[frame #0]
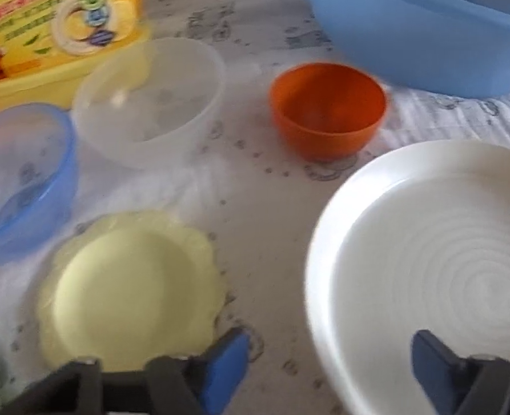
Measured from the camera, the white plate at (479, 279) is 181mm away.
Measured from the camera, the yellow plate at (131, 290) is 199mm away.
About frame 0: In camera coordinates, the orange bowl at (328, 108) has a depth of 254mm.
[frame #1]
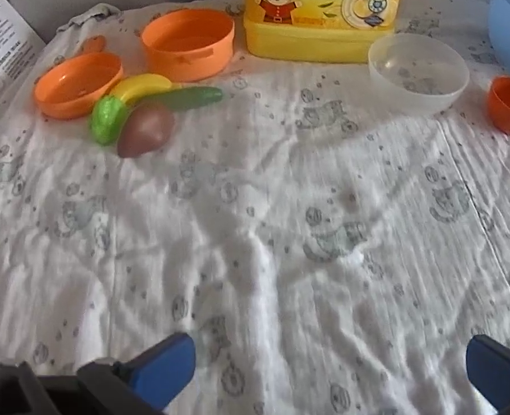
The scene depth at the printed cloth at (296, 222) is 286mm.
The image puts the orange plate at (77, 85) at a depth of 394mm.
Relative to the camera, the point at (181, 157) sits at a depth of 327mm.
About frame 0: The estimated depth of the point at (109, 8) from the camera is 244mm.
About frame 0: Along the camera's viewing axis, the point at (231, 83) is 284mm out.
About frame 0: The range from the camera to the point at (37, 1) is 223mm.
